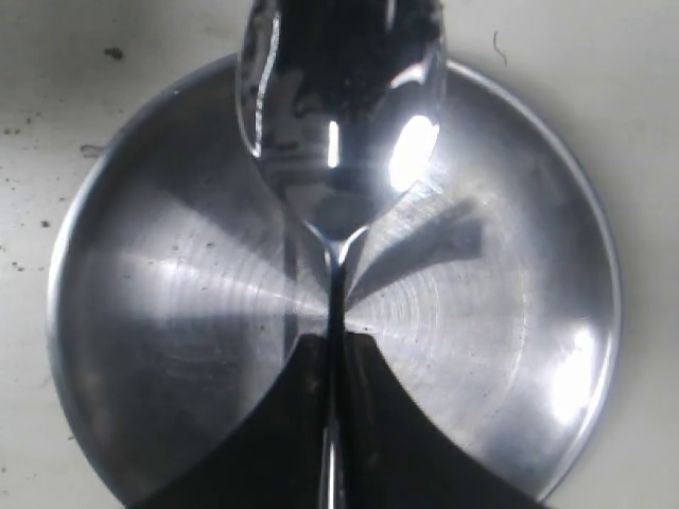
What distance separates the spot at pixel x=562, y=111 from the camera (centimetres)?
It's 19 cm away.
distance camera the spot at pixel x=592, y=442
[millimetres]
210 mm from the camera.
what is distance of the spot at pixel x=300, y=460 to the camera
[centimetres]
Somewhere near 7 cm.
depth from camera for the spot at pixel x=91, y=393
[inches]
7 in from the camera.
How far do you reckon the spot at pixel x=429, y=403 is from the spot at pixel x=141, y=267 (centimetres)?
roughly 12 cm
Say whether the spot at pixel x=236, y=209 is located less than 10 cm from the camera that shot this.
No.
